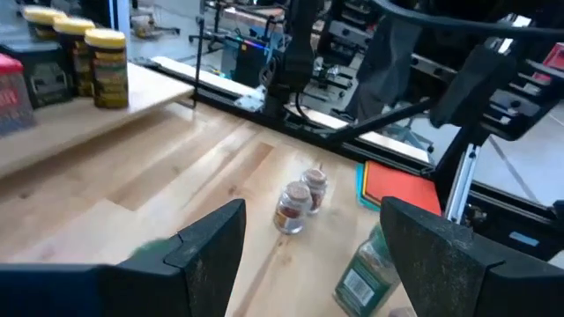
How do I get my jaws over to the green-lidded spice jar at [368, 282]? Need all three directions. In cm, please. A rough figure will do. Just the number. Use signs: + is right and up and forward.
(+7, -14, +12)
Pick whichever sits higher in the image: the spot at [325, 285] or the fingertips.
the fingertips
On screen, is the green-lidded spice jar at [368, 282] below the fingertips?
yes
